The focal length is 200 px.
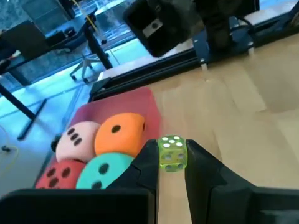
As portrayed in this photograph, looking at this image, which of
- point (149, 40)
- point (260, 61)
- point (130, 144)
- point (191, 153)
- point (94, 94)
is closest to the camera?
point (191, 153)

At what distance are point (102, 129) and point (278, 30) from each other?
1.358 ft

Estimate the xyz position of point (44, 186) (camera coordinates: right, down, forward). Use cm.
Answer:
(-16.2, 11.4, 30.5)

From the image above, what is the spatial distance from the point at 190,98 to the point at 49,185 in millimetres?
304

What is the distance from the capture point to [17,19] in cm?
263.0

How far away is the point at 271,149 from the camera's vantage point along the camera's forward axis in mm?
288

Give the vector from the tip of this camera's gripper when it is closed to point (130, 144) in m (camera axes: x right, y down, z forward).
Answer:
(-0.037, 0.027, 0.187)

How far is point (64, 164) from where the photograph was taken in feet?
1.031

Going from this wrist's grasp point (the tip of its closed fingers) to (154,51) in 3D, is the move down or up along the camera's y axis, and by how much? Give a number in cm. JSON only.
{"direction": "up", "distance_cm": 8.7}

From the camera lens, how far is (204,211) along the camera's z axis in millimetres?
68

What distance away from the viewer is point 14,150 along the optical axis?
2.245m

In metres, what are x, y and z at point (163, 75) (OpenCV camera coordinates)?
(0.035, -0.092, 0.505)

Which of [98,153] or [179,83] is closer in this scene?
[98,153]

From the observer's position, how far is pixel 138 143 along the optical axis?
0.303m

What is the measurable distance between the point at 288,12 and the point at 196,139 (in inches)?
14.90

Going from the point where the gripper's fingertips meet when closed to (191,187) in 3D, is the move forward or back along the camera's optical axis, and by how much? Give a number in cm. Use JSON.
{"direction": "back", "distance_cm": 2.8}

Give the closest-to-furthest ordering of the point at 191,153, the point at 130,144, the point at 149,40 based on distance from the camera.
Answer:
the point at 191,153 → the point at 149,40 → the point at 130,144

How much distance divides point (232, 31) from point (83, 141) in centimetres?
42.8

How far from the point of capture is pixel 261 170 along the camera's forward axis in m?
0.274

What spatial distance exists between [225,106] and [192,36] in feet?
0.628

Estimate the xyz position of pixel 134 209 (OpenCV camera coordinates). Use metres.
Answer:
(-0.003, 0.018, 0.036)

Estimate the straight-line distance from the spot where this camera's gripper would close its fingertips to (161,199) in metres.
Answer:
0.226

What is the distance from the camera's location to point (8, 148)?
7.612 feet

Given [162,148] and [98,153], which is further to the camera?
[98,153]

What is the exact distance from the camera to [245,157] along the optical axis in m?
0.297

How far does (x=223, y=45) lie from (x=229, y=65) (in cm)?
4.9

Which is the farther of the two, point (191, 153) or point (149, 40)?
point (149, 40)
